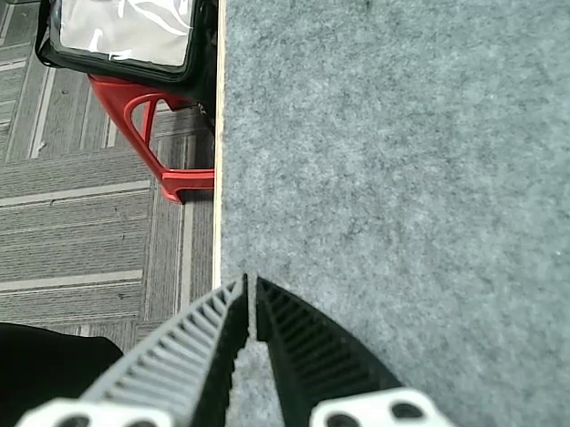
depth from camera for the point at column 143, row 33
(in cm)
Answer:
69.7 cm
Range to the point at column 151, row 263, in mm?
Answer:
1232 mm
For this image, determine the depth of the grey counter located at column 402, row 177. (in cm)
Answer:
17.3 cm
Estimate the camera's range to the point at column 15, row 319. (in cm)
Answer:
125.7 cm
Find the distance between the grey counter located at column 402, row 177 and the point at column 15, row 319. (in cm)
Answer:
143.4 cm
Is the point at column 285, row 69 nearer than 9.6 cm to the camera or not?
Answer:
No
